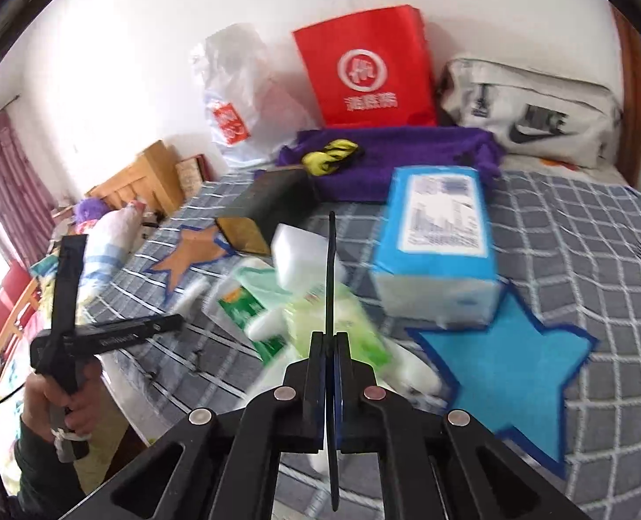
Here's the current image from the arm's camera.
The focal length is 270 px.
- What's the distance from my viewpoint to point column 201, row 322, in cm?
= 27.3
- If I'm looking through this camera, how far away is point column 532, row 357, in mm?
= 142
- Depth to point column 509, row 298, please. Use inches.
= 7.5
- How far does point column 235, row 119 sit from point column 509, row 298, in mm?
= 552
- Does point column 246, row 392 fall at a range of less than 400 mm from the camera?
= Yep.
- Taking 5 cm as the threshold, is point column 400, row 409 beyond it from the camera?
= Yep.
